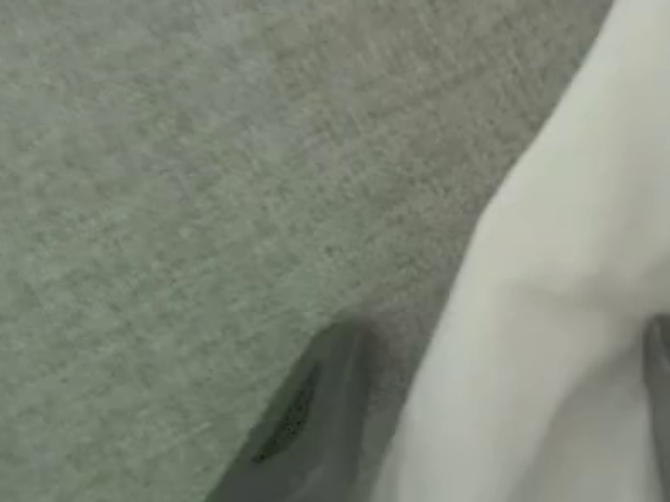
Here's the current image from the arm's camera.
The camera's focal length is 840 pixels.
<question>How far does the camera sit from pixel (228, 319)?</question>
<answer>I'd estimate 10.0 centimeters.</answer>
<question>How far does the camera sit from pixel (508, 31)?</question>
<answer>I'd estimate 9.2 centimeters.</answer>
<question>How far does the camera sit from pixel (389, 329)?</question>
<answer>I'd estimate 9.6 centimeters.</answer>
<question>How far does the camera sit from pixel (346, 100)?</question>
<answer>I'd estimate 9.7 centimeters.</answer>
<question>How far does the camera sit from pixel (307, 345)?</question>
<answer>I'd estimate 9.6 centimeters.</answer>
<question>How far does the camera sit from pixel (501, 41)?</question>
<answer>I'd estimate 9.2 centimeters.</answer>
